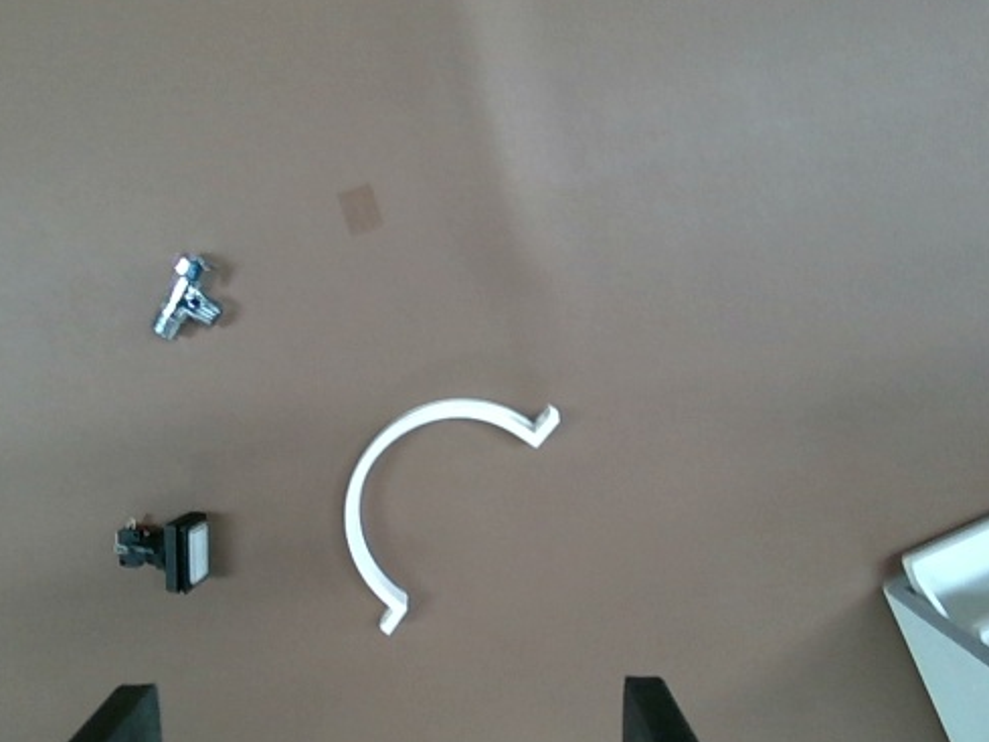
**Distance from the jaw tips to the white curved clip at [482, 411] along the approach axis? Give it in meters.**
0.383 meters.

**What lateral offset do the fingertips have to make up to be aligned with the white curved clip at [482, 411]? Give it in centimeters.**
3.5 centimeters to the right.

